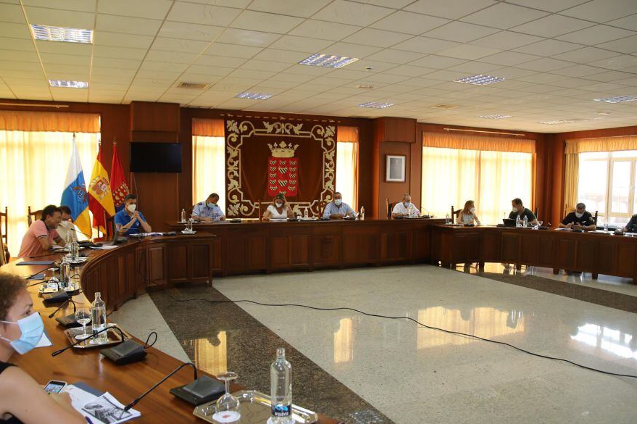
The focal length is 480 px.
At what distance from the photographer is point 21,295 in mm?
1499

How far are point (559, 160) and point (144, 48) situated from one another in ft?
39.4

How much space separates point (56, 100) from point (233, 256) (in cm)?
455

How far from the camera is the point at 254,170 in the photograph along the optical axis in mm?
10474

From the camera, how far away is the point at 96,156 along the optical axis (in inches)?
371

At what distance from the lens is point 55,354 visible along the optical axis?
2.22 meters

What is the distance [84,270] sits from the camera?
4172 mm

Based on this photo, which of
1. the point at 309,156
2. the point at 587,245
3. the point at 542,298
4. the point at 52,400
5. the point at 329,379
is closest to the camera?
the point at 52,400

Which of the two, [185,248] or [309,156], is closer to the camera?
[185,248]

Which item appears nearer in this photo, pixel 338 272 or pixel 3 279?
pixel 3 279

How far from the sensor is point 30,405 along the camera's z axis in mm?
1316

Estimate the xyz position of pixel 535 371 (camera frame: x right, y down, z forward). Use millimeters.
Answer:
(1811, 1328, 3965)

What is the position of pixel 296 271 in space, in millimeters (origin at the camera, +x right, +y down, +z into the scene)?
(-396, 1057, 8548)

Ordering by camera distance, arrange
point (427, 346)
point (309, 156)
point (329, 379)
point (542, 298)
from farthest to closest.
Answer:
point (309, 156) > point (542, 298) > point (427, 346) > point (329, 379)

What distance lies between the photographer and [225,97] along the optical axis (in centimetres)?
869

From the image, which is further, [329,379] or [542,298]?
[542,298]

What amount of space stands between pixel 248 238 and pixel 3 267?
4088mm

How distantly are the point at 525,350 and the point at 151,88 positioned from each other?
258 inches

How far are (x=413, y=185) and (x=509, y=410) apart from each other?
358 inches

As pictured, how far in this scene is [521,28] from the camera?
4.71 metres

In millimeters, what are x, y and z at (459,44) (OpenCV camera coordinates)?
(1524, -1810, 5266)

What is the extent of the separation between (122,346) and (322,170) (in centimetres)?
911

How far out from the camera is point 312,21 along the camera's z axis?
15.1 feet
